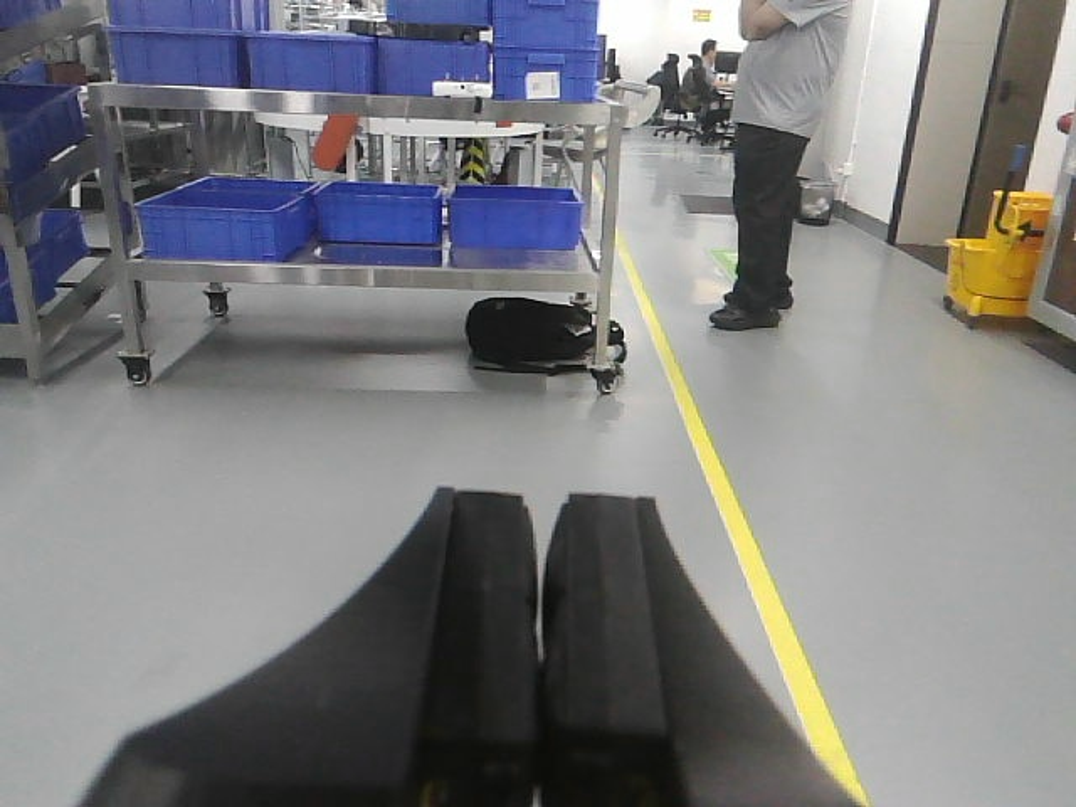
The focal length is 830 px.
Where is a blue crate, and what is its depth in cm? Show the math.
Position in the image: (219, 217)
Opposite edges: (140, 218), (315, 218)
Size in the image = 315 - 140 = 175 px
Real size ~ 52.4 cm
Distance from the camera = focal length * real size / size in the image = 830 * 52.4 / 175 = 248.5 cm
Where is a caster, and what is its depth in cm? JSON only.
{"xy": [140, 370], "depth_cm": 247.6}
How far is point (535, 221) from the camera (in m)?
2.71
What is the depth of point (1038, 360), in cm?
303.9
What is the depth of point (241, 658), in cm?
140.7
